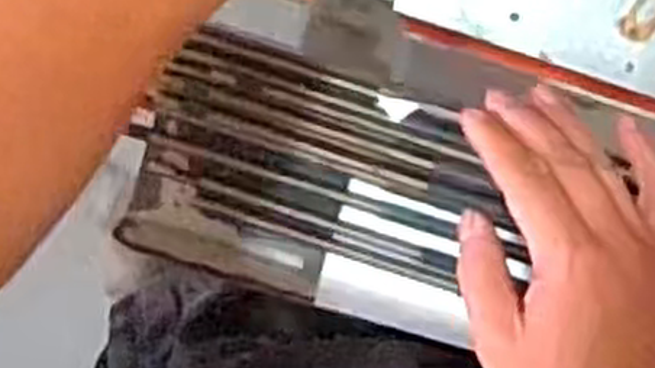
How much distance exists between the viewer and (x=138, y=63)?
15.03 inches

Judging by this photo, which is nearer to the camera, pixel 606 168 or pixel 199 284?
pixel 606 168

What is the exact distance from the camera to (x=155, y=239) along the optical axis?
2.274 ft

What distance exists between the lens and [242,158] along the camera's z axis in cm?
68.5

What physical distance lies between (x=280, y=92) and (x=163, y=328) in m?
0.15

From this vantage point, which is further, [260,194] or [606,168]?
[260,194]

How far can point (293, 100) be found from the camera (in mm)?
669

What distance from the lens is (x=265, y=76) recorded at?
66.6cm

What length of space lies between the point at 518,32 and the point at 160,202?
237 millimetres

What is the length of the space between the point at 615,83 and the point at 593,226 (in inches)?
8.28

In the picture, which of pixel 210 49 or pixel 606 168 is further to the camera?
pixel 210 49

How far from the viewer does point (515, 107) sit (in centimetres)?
50.9

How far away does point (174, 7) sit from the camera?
388 mm

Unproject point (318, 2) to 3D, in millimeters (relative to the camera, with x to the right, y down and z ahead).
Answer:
(-6, -128, 796)

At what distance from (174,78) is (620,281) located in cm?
31.4

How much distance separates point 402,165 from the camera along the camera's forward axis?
670 millimetres

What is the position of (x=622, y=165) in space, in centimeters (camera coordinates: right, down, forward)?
(13.5, -0.8, 50.7)

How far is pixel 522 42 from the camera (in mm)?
655

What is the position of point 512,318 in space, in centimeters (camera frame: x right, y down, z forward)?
(7.8, 5.7, 47.3)

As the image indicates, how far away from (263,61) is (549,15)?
0.557 feet

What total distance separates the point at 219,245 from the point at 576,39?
0.25 metres
